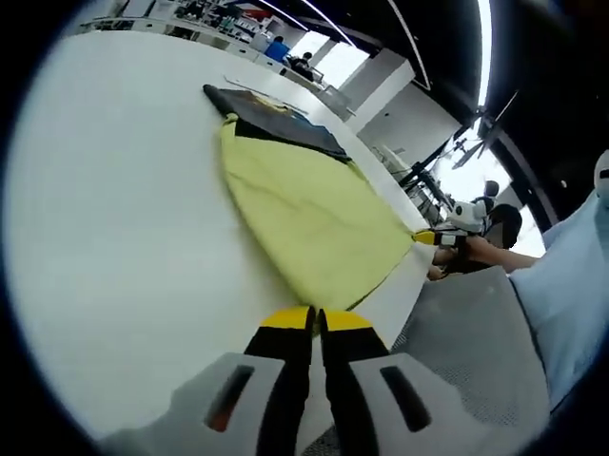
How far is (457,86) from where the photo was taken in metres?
2.495

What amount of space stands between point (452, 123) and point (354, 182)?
5.106m

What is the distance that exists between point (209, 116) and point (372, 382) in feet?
0.995

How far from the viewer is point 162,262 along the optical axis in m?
0.093

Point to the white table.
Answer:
(113, 237)

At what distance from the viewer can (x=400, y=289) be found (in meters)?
0.256

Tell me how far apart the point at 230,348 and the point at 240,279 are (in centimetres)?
4.7

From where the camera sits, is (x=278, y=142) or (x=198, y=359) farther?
(x=278, y=142)

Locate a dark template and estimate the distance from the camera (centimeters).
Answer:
(276, 119), 31.4 centimeters

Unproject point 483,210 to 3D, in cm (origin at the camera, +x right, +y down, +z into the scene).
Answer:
(38.1, -2.7, 32.8)

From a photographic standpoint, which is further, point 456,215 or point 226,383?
point 456,215

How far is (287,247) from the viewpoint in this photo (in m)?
0.160

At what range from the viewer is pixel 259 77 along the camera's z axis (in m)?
0.553

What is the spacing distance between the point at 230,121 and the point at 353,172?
0.923 feet

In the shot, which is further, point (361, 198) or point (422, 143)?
point (422, 143)

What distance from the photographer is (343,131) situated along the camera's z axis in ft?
2.502

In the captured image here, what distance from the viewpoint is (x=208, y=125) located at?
0.204 m

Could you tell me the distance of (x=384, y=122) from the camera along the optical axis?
4.442m

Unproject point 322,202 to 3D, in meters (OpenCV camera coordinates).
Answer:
(0.010, -0.024, 0.241)
